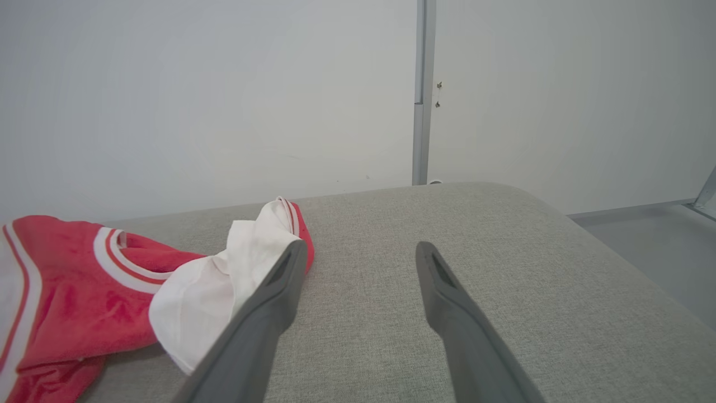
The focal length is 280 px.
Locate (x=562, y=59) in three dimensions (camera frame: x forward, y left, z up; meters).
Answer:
(0.594, -0.448, 0.309)

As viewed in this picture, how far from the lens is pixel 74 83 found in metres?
0.437

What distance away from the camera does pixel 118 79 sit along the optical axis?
0.445 m

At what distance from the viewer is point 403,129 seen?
55.7 cm

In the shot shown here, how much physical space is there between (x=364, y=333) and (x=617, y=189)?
0.951 m

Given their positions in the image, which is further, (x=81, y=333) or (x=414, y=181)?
(x=414, y=181)

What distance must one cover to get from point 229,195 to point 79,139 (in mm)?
269

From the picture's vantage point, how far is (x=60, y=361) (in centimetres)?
16.4

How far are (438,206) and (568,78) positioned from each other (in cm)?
52.5

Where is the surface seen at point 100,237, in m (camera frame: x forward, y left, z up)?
(0.207, 0.197, -0.028)

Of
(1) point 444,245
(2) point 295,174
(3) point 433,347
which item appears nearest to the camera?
(3) point 433,347

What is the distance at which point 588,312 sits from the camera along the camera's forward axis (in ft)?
0.700

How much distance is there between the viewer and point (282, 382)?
0.597ft

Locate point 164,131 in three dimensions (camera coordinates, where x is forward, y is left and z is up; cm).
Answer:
(49.5, 34.7, 12.5)

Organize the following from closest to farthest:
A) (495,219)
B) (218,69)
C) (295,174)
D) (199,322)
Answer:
1. (199,322)
2. (495,219)
3. (218,69)
4. (295,174)

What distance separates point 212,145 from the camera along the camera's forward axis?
52.0 centimetres

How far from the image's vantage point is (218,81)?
0.472 meters

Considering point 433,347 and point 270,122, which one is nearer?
point 433,347

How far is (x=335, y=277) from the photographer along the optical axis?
259 mm

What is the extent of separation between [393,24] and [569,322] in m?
0.484

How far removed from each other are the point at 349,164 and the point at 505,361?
527 millimetres

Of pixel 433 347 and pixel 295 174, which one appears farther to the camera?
pixel 295 174

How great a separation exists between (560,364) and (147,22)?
25.31 inches
